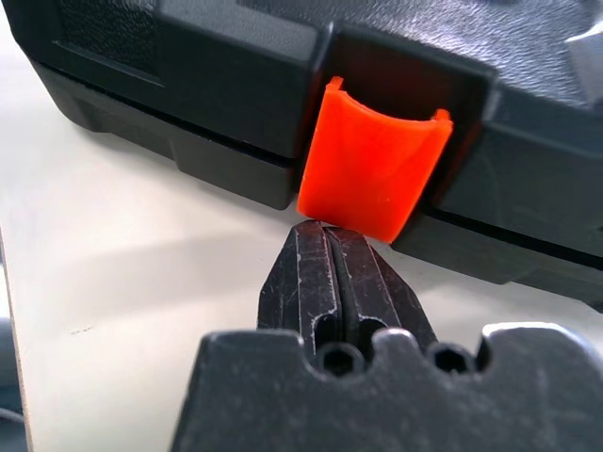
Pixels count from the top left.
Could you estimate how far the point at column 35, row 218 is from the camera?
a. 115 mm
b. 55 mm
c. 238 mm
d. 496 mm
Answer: a
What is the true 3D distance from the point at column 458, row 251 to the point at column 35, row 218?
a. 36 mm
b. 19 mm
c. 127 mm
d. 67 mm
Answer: c
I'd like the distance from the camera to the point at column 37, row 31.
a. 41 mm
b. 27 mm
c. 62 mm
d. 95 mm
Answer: d
